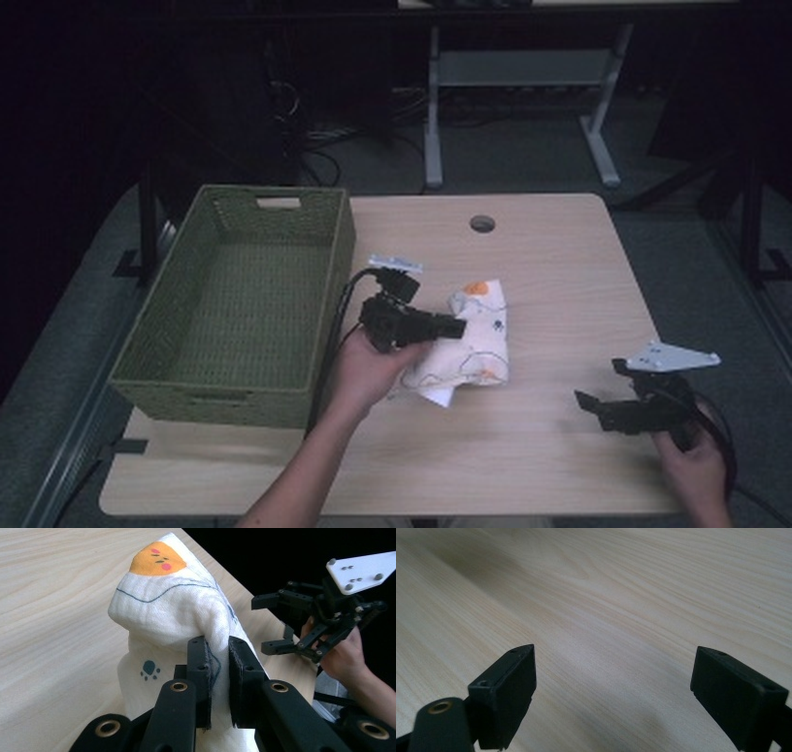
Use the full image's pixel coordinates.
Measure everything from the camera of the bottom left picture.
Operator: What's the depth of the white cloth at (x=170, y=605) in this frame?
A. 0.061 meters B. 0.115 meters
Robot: B.
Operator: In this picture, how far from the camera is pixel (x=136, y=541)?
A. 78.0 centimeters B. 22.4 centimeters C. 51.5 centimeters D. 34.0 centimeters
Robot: D.
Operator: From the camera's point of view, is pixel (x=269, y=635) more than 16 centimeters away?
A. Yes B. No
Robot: A.
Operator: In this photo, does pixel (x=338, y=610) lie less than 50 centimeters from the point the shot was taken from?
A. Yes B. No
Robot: A.
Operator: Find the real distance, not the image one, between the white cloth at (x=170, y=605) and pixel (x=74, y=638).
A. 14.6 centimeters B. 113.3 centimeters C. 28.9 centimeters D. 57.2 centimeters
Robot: A.
